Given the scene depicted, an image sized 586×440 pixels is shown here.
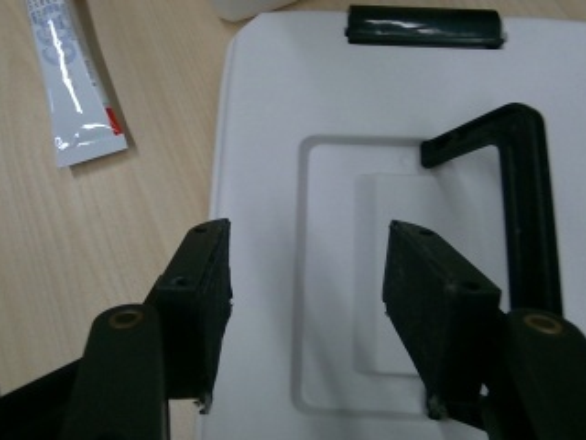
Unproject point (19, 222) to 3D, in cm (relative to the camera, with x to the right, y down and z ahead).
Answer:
(-13.2, 0.1, 18.4)

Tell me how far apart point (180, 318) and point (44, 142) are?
170 millimetres

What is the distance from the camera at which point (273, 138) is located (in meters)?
0.169

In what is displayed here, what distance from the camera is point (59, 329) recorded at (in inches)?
6.92

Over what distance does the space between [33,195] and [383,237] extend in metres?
0.166

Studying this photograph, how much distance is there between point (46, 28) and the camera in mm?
184

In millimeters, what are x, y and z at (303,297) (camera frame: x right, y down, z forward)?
(4, 31, 160)

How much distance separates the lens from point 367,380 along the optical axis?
15.7 cm

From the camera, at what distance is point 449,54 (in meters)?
0.179

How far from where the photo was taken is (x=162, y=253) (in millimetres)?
185

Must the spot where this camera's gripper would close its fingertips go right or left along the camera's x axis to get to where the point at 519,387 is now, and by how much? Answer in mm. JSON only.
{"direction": "right", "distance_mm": 31}

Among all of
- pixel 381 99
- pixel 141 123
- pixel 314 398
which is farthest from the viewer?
pixel 141 123

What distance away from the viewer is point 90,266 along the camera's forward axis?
0.182 meters

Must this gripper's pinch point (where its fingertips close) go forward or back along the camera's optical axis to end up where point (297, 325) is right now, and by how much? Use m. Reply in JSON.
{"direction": "forward", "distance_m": 0.045}

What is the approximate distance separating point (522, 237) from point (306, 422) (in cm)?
10.0

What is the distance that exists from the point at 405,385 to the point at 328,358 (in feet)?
0.102

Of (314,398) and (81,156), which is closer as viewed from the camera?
(314,398)

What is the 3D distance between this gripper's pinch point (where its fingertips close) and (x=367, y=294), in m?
0.061

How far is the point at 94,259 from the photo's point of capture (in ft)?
0.598

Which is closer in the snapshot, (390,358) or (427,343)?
(427,343)

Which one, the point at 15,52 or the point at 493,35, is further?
the point at 15,52

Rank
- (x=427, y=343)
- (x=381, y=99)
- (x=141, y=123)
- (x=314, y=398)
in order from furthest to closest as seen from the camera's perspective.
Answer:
(x=141, y=123) → (x=381, y=99) → (x=314, y=398) → (x=427, y=343)

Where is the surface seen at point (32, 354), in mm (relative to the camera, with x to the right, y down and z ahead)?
(-119, 61, 173)

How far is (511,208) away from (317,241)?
7.0cm

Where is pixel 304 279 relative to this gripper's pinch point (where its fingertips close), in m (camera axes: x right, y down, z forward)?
(0.003, 0.018, 0.049)

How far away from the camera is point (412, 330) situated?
88 millimetres
